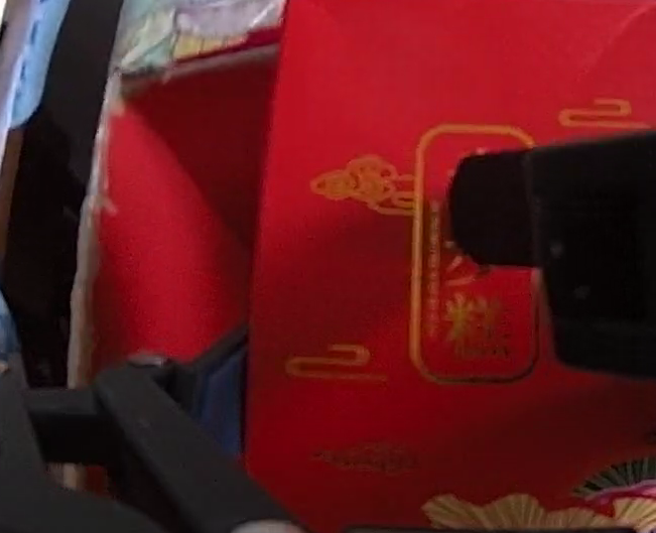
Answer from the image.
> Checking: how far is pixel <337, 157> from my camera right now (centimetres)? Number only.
12
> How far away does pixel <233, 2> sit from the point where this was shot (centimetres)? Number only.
44
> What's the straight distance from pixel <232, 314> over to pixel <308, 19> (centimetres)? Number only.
21
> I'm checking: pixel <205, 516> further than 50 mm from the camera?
Yes.
